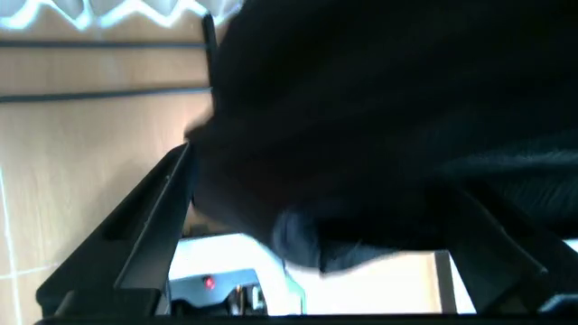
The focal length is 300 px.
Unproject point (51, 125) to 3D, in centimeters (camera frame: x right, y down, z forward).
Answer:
(-73.5, -11.4, 91.0)

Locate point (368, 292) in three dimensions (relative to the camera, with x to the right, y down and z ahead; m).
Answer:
(0.370, 0.598, 1.340)

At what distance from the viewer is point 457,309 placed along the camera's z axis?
1429mm

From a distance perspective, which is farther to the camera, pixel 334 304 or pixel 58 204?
pixel 334 304

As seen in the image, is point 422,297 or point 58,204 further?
point 422,297

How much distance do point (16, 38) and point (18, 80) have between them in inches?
5.16

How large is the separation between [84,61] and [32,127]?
0.854 feet

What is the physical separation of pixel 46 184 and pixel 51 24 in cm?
51.0

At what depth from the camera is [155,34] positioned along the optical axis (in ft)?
3.48

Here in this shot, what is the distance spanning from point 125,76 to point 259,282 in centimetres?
81.2

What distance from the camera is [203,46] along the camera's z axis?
111.1 centimetres

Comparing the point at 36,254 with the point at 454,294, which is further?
the point at 454,294

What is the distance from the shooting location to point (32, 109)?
0.90 metres

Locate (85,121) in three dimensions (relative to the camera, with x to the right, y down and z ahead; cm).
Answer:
(-65.3, -13.0, 94.8)

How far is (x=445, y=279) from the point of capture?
1.47 m

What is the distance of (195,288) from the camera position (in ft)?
2.65

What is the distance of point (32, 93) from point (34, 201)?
331 millimetres

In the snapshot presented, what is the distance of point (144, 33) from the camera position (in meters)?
1.04

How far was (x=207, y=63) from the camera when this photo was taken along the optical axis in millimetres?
1115

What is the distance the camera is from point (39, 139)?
0.90 meters

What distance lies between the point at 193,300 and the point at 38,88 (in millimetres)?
800
